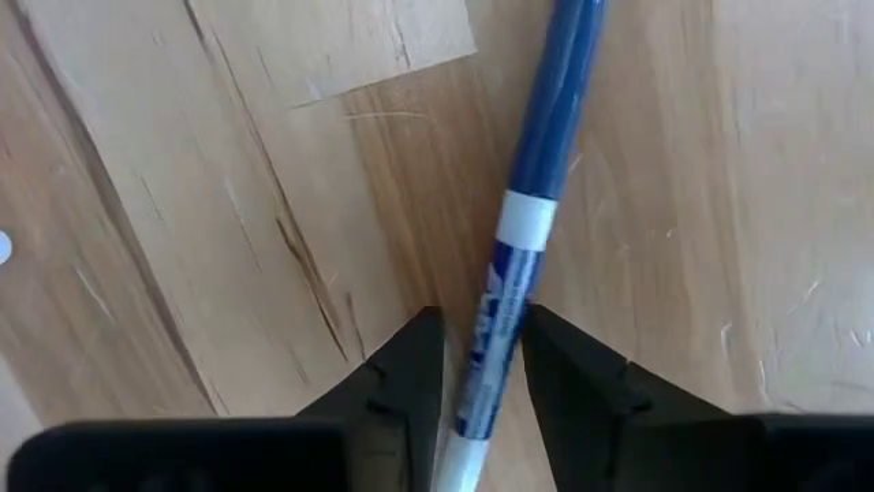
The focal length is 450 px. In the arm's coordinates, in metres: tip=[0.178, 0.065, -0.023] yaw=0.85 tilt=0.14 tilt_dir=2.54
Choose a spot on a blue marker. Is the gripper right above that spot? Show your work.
Blue marker: pixel (499, 339)
Where the gripper would land: (488, 321)
Gap right in the picture: about 0.001 m
Gap up in the picture: about 0.002 m
Picture right, in the arm's axes = (cos(yaw), sin(yaw)) = (cos(0.85), sin(0.85)) = (0.660, 0.751)
Picture up, in the arm's axes = (-sin(yaw), cos(yaw)) = (-0.751, 0.660)
Move = gap right * picture right + gap up * picture up = 0.001 * (0.660, 0.751) + 0.002 * (-0.751, 0.660) = (-0.001, 0.002) m
New position = tip + move = (0.178, 0.065) + (-0.001, 0.002) = (0.177, 0.067) m
Length of the move = sqrt((-0.001)^2 + 0.002^2) = 0.002 m
Lined up (within 0.02 m)? 0.002 < 0.02, so yes
